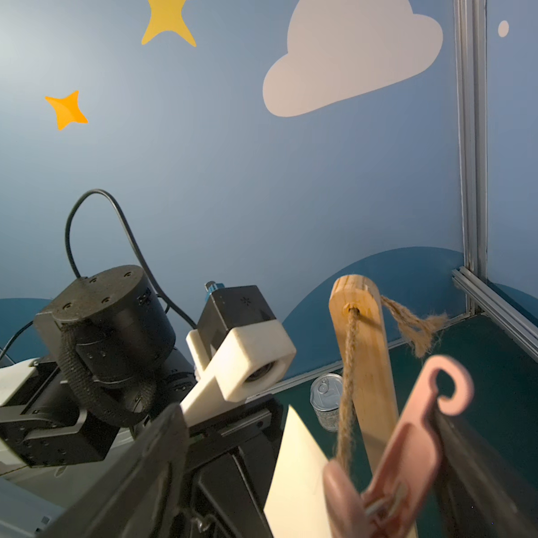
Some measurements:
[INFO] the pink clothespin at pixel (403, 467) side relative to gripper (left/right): right
